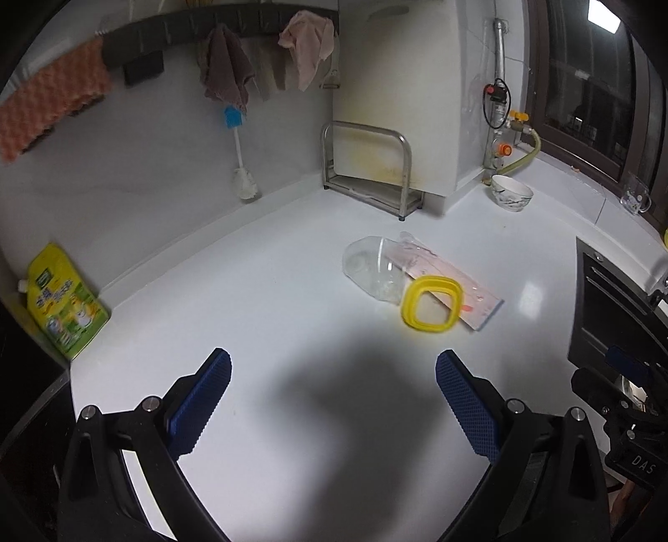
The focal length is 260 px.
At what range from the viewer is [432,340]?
28.1cm

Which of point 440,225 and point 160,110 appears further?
point 440,225

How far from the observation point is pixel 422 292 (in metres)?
0.334

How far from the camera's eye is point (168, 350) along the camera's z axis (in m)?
0.276

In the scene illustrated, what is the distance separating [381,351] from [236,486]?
0.704ft

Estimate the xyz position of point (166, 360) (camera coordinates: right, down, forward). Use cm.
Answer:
(-21.6, 10.4, 26.5)

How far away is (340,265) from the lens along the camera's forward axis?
0.380m

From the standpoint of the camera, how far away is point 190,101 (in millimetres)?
273

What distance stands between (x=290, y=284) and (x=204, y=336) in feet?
0.457

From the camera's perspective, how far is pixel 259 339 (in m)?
0.292

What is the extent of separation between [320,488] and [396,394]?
122mm

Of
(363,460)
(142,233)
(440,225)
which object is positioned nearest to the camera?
(363,460)

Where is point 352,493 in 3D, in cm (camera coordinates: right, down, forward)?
(1.7, 19.1, 16.7)

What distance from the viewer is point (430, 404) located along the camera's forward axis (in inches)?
8.89

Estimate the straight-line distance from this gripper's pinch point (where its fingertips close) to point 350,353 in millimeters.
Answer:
154

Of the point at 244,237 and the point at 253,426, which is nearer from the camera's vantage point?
the point at 253,426

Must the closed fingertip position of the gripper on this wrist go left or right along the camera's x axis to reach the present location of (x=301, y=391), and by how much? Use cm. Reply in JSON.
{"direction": "left", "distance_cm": 3.4}

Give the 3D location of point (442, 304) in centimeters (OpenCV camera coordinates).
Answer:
(14.4, 3.3, 31.8)

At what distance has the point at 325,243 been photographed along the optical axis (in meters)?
0.419

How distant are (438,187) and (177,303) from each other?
45.5 cm

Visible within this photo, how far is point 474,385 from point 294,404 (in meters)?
0.201

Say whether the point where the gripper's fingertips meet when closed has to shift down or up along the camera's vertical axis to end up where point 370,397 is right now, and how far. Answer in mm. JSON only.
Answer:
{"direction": "down", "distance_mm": 85}

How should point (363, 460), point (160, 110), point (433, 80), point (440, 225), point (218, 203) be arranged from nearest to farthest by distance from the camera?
point (363, 460)
point (160, 110)
point (433, 80)
point (218, 203)
point (440, 225)

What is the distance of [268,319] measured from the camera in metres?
0.312

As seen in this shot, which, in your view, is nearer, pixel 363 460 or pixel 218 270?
pixel 363 460

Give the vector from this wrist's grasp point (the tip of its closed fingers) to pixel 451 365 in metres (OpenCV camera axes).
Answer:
(0.049, 0.001, -0.035)

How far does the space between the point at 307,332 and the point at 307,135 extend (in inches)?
15.68
